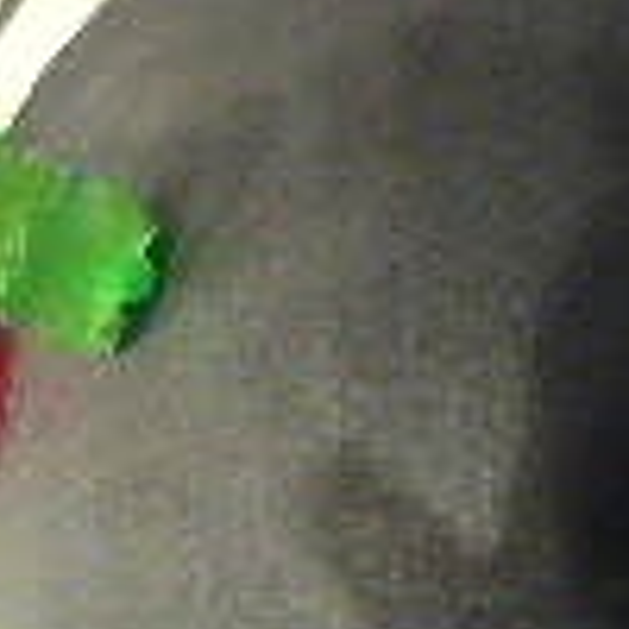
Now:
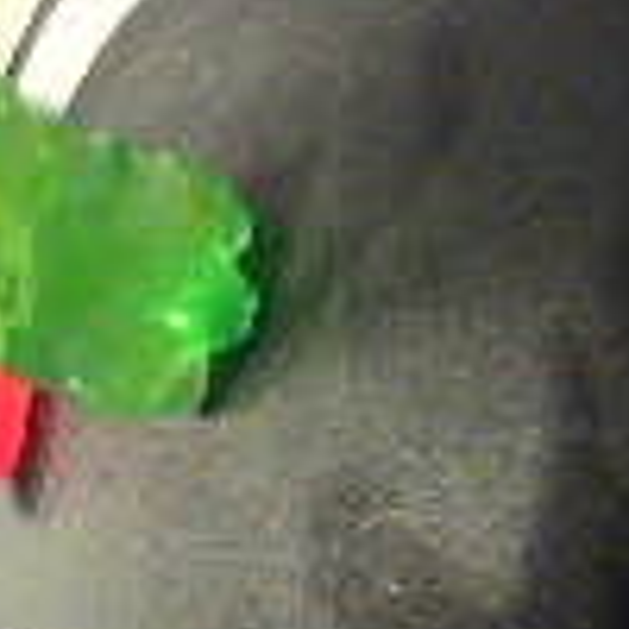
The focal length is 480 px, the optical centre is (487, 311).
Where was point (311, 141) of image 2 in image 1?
[193, 168]
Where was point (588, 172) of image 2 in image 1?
[328, 180]
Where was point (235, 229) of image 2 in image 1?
[138, 226]
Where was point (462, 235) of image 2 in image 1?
[264, 222]
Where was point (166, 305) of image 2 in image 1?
[94, 270]
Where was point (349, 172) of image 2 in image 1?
[212, 189]
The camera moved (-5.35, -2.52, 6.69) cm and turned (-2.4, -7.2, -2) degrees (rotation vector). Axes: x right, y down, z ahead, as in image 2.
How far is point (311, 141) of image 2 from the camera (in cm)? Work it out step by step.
Match in image 1: (193, 168)
Lens distortion: too large to triangulate
Depth by eye ≈ 14.6 cm
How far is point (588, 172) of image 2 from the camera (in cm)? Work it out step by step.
Match in image 1: (328, 180)
Lens distortion: too large to triangulate
Depth by eye ≈ 9.5 cm
